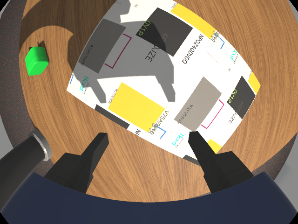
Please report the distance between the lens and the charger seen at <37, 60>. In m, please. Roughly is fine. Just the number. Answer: 0.10
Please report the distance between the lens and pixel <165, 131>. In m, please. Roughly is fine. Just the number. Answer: 0.17
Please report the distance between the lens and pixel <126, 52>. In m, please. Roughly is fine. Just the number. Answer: 0.13
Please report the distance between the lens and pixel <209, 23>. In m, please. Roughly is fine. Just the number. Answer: 0.11
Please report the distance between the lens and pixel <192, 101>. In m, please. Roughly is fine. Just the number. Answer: 0.15
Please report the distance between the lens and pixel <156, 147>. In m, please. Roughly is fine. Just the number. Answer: 0.18
